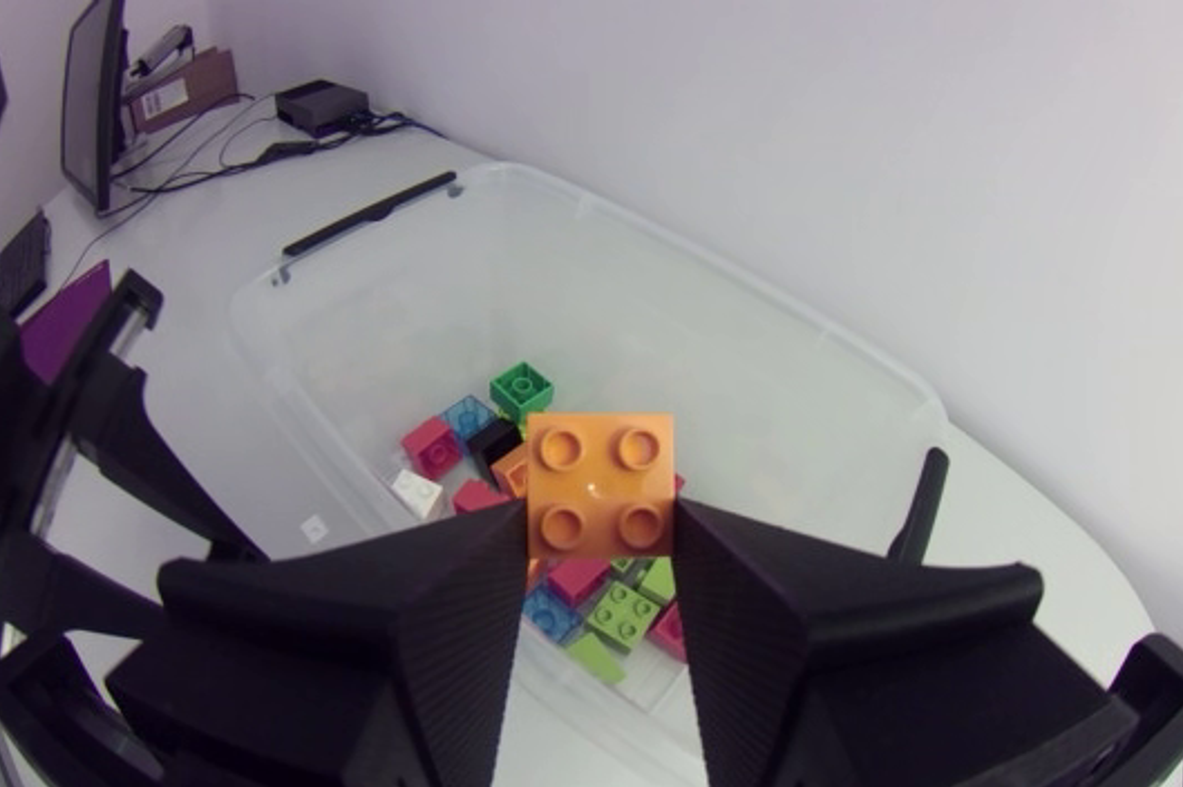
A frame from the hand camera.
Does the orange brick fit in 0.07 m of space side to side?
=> Yes.
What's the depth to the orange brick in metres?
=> 0.103
